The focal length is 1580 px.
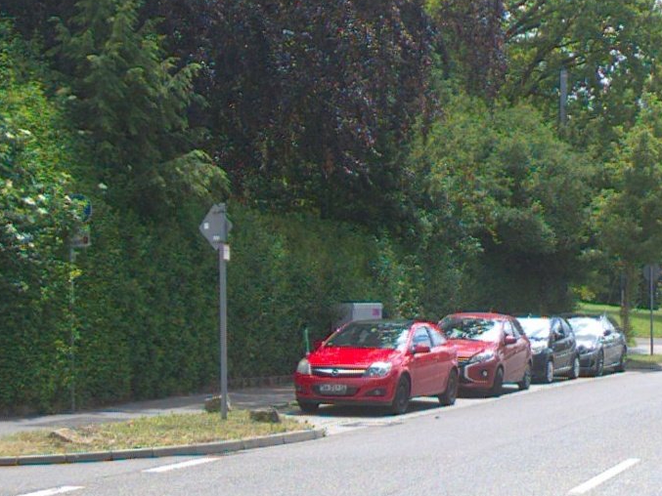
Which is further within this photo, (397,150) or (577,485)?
(397,150)

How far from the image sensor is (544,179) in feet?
148

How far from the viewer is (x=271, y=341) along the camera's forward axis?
30.5 meters

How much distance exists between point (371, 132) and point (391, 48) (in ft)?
6.61

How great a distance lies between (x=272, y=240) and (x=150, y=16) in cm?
553

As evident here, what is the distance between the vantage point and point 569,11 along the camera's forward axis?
2121 inches

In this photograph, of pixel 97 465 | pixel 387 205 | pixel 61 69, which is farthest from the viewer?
pixel 387 205

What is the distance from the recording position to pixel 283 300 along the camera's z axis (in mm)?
30856

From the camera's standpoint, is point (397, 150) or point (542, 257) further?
point (542, 257)

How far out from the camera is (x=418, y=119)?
38421 millimetres

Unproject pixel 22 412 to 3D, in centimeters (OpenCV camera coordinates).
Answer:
(-431, 221, 2257)

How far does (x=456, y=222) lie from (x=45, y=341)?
1813 cm

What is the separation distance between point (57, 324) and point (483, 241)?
24291 mm

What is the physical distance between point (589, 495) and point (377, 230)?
2553 centimetres

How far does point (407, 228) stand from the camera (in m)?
39.1

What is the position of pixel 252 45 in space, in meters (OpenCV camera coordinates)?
(-1.36, -3.42, 28.39)

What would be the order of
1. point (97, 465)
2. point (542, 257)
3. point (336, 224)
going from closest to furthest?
point (97, 465), point (336, 224), point (542, 257)

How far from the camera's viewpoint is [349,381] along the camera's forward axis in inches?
953

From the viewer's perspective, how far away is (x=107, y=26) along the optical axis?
2612 centimetres

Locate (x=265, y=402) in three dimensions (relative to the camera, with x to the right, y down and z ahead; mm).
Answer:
(-1047, 2390, 25726)

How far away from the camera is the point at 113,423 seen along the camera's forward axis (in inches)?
813

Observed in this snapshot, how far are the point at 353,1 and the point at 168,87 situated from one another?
4.04m

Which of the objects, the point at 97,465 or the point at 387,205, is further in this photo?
the point at 387,205
